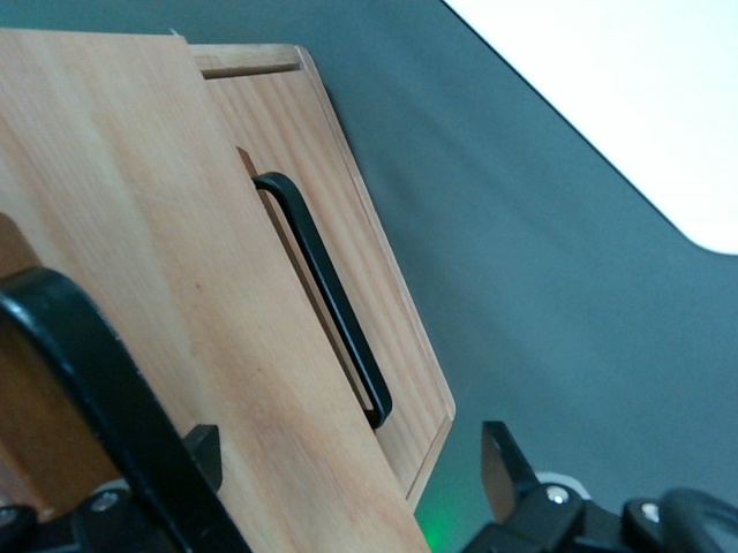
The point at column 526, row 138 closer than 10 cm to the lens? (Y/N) N
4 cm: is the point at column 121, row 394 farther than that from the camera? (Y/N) Y
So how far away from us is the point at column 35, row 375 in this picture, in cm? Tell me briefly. Approximately 11.7 cm.
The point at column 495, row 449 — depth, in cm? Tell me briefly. That's 11.9 cm.
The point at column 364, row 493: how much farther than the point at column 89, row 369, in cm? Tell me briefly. I'd say 12.4 cm.
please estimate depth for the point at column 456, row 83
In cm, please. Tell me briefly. Its depth is about 29.6 cm.
